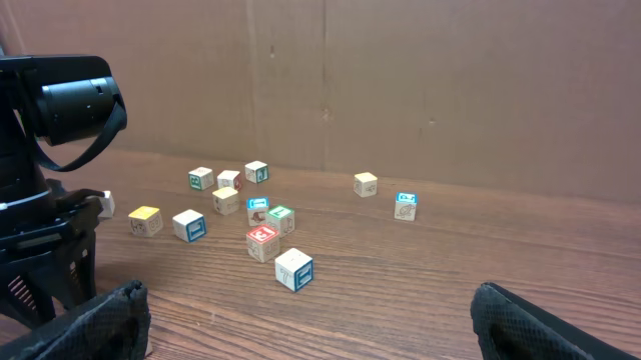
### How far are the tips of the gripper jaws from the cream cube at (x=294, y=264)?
approx. 26.4cm

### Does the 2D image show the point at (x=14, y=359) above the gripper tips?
no

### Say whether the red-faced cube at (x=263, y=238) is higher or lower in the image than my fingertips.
higher

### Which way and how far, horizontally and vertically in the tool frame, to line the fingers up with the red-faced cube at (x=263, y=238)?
left: 6.7cm / down: 16.0cm

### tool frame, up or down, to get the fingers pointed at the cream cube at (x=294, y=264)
down

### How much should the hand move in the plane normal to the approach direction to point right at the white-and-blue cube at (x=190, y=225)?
left: 17.1cm / down: 16.6cm

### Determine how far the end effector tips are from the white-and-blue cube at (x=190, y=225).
approx. 37.9cm

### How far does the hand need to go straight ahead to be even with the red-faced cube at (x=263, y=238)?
approx. 25.8cm

